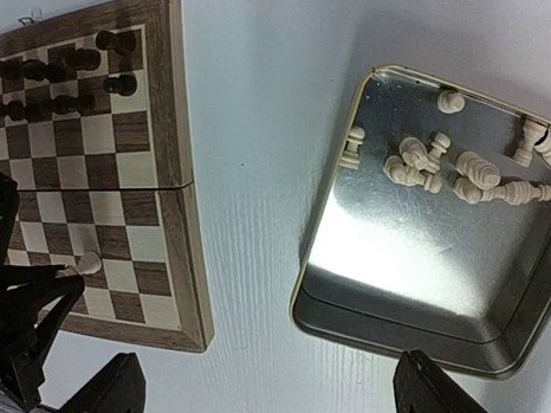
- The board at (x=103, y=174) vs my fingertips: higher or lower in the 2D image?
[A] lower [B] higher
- [B] higher
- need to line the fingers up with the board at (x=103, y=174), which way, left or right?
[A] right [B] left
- [B] left
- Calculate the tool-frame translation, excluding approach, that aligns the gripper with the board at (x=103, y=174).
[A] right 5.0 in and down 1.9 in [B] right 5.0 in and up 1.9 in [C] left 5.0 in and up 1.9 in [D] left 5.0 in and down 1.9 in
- [D] left 5.0 in and down 1.9 in
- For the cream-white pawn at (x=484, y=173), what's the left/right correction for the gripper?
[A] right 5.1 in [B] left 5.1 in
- [A] right 5.1 in
